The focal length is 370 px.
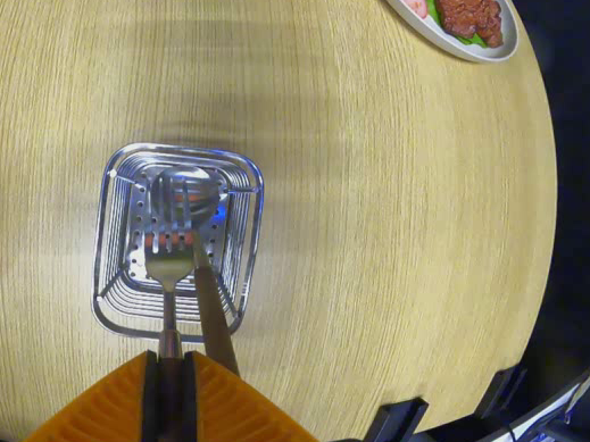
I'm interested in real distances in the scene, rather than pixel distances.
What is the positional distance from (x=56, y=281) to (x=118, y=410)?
20.4 cm

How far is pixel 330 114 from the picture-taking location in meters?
0.288

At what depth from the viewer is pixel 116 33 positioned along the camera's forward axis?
23.3cm

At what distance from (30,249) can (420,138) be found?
0.344 meters

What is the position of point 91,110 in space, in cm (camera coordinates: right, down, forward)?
(-14.7, -9.6, 23.6)

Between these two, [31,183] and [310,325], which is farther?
[310,325]

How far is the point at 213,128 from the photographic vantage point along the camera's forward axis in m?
0.264

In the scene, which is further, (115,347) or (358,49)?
(358,49)

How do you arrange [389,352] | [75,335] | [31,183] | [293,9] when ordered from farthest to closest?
[389,352], [293,9], [75,335], [31,183]

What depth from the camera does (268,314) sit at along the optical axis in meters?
0.287

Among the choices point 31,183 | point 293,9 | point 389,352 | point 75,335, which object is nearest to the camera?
point 31,183

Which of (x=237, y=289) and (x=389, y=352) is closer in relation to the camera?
(x=237, y=289)

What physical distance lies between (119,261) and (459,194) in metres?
0.305

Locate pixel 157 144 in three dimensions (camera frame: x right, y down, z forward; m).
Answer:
(-0.096, -0.063, 0.246)

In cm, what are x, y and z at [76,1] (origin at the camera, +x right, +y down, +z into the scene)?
(-16.4, -21.5, 21.9)

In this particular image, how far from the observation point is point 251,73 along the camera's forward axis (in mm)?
267

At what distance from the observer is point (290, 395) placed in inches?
11.94

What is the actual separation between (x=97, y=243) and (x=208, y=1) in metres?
0.243

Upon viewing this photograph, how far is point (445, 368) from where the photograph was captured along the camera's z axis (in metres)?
0.352

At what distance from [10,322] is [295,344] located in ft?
0.789

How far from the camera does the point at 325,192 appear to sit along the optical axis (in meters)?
0.293

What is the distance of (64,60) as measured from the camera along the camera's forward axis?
0.224 metres

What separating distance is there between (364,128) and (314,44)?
0.292 ft
